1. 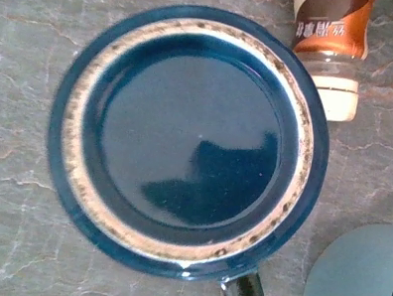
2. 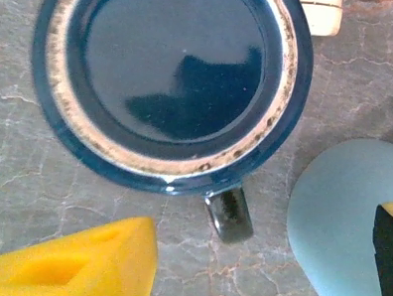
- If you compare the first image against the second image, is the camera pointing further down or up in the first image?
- up
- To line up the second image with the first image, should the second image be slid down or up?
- down
